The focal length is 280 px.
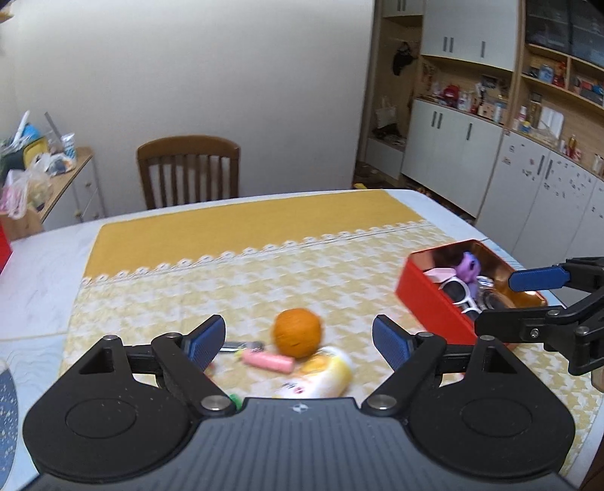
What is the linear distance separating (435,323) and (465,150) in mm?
2216

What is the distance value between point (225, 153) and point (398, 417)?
1061 mm

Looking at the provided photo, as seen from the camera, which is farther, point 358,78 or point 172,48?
point 358,78

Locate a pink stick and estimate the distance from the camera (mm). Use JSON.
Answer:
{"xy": [268, 361], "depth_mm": 277}

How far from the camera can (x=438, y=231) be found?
0.563m

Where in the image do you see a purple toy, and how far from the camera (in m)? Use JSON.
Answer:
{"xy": [470, 266], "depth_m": 0.377}

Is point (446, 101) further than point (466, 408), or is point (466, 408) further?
point (446, 101)

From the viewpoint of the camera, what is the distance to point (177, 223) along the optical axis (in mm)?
506

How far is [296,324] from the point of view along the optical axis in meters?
0.278

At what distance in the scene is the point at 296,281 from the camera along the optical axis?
1.324 feet

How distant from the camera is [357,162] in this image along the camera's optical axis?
10.381ft

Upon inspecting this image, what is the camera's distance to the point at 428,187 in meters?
2.435

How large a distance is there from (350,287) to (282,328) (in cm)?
15.3

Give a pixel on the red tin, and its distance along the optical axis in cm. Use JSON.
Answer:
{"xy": [430, 302], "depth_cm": 32.4}

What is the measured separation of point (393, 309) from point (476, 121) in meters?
2.194

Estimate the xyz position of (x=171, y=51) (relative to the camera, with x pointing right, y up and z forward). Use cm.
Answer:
(-49.9, 78.2, 81.9)

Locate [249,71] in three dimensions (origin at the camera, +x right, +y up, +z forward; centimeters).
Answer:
(-21.0, 75.7, 100.1)

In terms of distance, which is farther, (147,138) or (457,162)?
(457,162)

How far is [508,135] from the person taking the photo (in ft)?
5.041

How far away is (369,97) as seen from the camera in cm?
280.7
